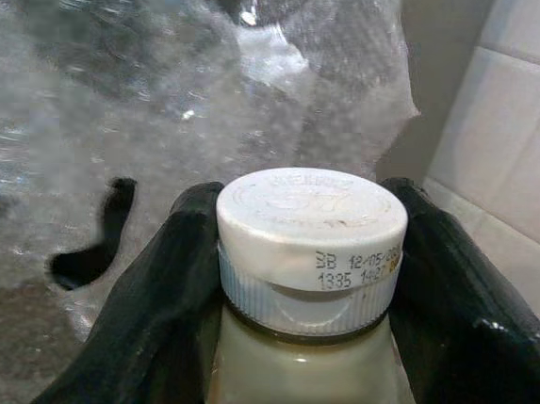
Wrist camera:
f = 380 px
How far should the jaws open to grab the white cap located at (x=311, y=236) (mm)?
32 mm

